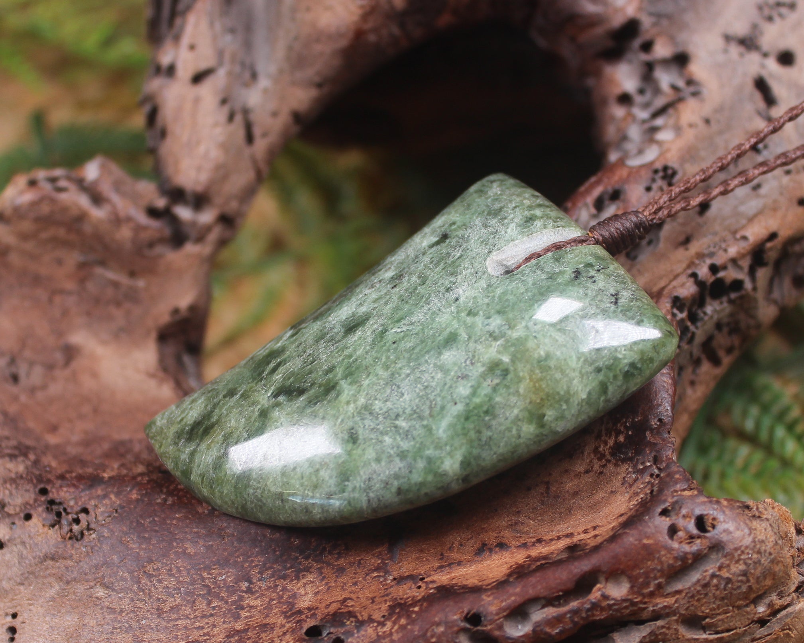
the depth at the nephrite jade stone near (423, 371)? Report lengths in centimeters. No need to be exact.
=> 9 cm.
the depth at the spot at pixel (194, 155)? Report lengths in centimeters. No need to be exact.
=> 12 cm.
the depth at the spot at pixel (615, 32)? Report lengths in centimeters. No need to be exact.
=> 12 cm.
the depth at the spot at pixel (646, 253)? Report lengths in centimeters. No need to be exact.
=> 11 cm.
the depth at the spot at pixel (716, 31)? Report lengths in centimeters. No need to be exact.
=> 12 cm.
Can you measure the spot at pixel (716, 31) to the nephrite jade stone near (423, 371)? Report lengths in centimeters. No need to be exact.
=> 6 cm.
